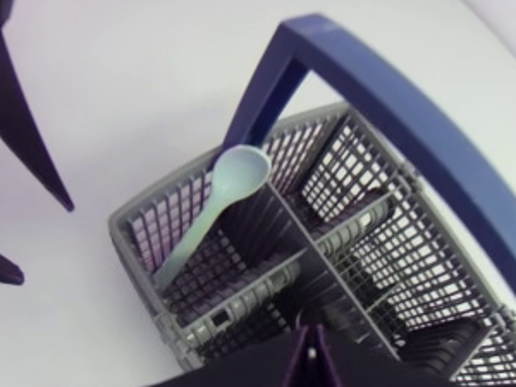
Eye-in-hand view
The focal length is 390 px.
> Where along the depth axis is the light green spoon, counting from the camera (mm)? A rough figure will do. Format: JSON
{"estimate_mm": 175}
